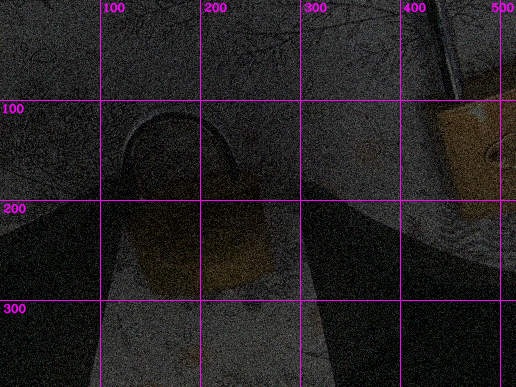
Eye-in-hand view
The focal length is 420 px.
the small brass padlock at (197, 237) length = 69 millimetres
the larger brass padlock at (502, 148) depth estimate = 126 millimetres
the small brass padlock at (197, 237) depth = 141 millimetres
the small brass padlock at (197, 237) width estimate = 43 millimetres
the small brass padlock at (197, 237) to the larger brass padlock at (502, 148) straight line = 100 millimetres
